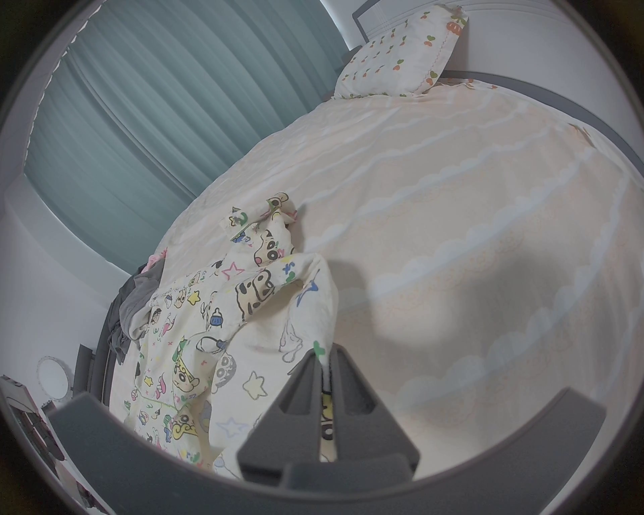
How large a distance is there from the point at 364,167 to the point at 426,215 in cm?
11.9

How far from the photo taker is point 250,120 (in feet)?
3.309

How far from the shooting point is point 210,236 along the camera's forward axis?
14.43 inches

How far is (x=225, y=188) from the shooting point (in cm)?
62.4

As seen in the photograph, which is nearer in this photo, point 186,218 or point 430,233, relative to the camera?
point 430,233

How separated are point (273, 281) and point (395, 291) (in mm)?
88

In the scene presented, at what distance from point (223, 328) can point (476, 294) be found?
0.195 m

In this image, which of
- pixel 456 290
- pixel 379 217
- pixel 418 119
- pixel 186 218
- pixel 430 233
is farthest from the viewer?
pixel 186 218

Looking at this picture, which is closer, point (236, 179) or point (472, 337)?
point (472, 337)

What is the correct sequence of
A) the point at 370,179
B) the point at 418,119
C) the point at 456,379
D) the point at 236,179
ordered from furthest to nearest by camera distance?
the point at 236,179, the point at 418,119, the point at 370,179, the point at 456,379

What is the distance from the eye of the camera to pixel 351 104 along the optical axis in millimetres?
483

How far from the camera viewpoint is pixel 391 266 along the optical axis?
0.127 metres

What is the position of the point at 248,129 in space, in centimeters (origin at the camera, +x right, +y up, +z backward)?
(-54.6, 95.3, -105.4)

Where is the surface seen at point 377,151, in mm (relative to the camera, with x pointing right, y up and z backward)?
(80, 154, -221)

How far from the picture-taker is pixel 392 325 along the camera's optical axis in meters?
0.104

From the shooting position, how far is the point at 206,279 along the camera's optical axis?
233mm

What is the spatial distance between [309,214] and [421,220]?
130 millimetres

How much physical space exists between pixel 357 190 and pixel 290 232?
0.308ft

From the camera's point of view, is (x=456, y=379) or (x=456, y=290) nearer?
(x=456, y=379)

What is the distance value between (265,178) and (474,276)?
1.414 feet

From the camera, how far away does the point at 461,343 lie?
77 millimetres

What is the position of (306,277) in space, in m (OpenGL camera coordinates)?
(-0.011, -0.014, -0.123)

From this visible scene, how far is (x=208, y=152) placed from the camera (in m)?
1.078
